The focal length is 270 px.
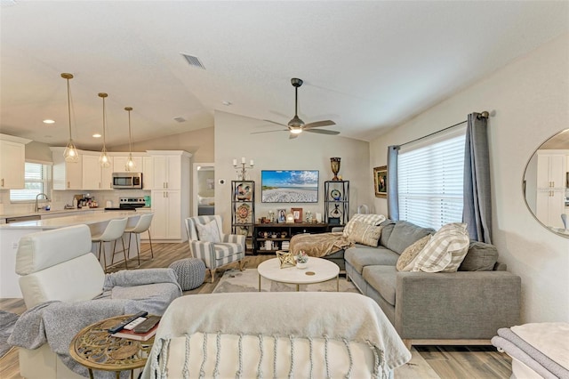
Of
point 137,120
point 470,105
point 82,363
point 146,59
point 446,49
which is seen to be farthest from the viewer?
point 137,120

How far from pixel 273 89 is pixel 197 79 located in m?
1.23

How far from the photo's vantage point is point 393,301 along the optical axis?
236 cm

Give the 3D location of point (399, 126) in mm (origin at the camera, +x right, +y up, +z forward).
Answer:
(1944, 1058, 4543)

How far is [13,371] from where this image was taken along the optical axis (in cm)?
198

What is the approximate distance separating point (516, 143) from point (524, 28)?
909 mm

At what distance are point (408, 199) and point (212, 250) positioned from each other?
323cm

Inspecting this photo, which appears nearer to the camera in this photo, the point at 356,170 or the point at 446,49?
the point at 446,49

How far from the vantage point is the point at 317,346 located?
39.7 inches

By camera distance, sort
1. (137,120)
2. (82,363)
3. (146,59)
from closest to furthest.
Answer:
(82,363) < (146,59) < (137,120)

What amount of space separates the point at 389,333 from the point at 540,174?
2.05m

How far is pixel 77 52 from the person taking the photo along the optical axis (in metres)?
3.14

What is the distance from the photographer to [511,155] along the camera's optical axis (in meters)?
2.36

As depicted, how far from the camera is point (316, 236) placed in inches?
177

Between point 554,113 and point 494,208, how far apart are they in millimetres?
933

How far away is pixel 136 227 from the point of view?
15.1ft

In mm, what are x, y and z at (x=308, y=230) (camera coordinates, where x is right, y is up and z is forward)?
(510, -895, 5824)

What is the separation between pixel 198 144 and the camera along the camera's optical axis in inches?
287

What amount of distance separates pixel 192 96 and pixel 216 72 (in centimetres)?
155

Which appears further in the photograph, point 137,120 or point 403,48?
point 137,120

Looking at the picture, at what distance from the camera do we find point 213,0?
215cm

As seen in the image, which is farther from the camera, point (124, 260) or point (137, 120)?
point (137, 120)

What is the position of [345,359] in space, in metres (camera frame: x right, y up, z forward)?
(0.23, -0.63, 1.00)
